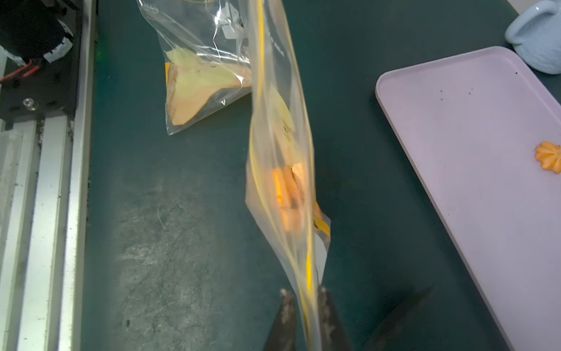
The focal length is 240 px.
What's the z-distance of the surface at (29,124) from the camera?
30.2 centimetres from the camera.

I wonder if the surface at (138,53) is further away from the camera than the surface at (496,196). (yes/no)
yes

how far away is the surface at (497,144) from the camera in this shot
Depth: 31.1 centimetres.

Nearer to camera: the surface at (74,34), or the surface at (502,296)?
The surface at (502,296) is the nearer one.

